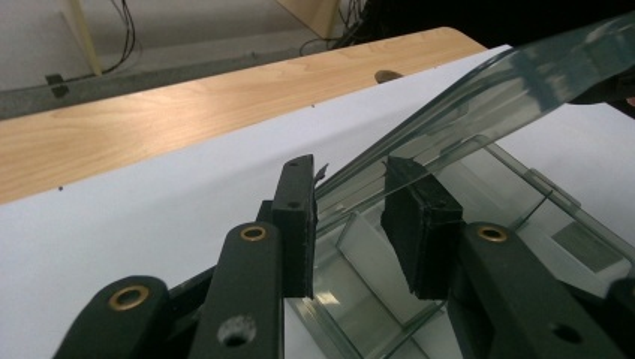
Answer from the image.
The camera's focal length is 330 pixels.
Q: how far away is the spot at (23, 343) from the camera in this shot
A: 15cm
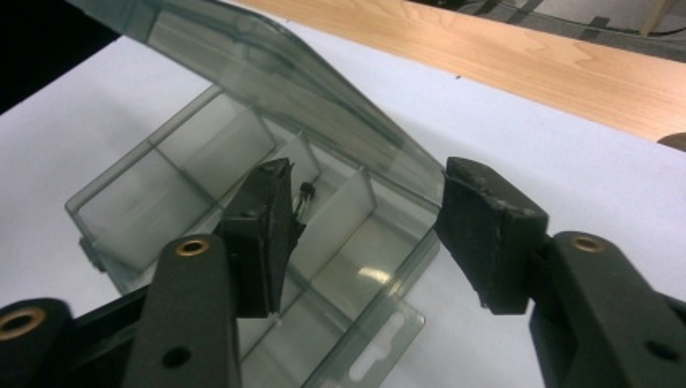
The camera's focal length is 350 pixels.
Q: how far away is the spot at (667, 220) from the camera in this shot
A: 17cm
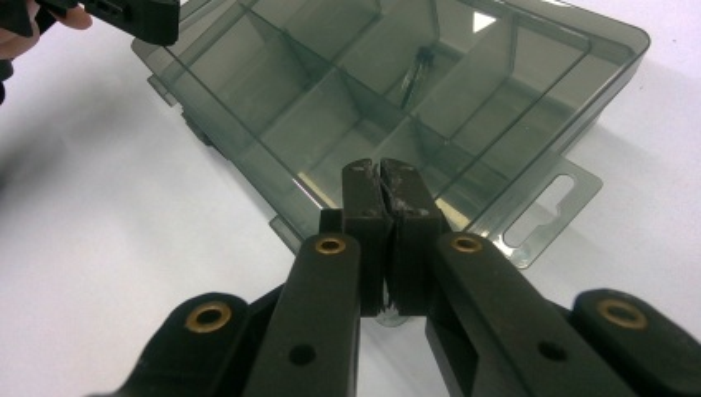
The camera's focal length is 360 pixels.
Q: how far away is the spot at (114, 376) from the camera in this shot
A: 19cm
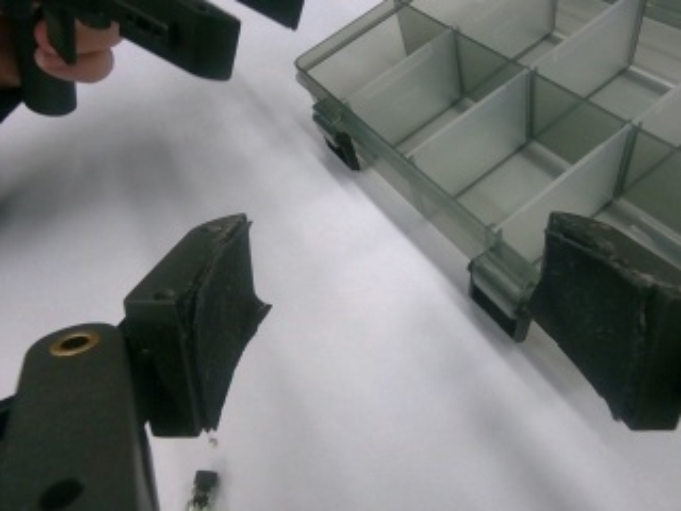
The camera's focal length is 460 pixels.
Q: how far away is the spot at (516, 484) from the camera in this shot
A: 15cm
